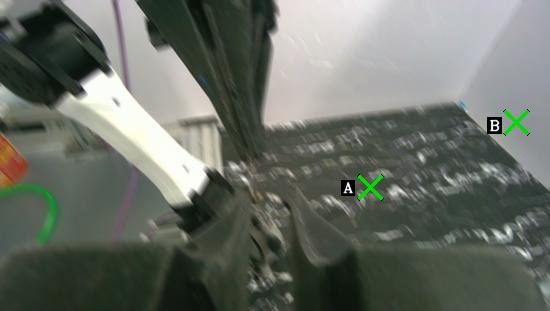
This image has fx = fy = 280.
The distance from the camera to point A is 23.9 inches.
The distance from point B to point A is 17.1 inches.
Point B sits 27.4 inches from the camera.
